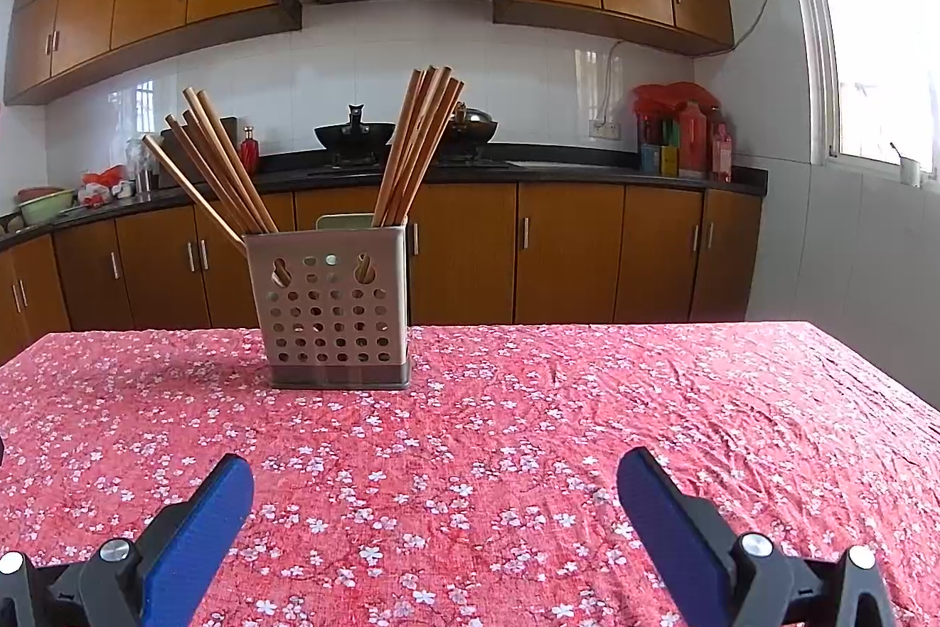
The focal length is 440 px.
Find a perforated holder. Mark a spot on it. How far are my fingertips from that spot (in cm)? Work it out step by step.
Where the fingertips would meet: at (440, 450), depth ≈ 12.9 cm
Perforated holder: at (328, 288), depth ≈ 35.2 cm
Forward = object depth - fingertip depth = 35.2 - 12.9 = 22.3 cm
Right of the fingertips ≈ -8.9 cm
Down from the fingertips ≈ -6.9 cm
Total distance = √(forward² + right² + down²) = √(22.3² + (-8.9)² + (-6.9)²) = 25.0 cm
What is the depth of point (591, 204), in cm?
149.0
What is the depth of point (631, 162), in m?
1.971
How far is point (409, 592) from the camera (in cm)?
19.6
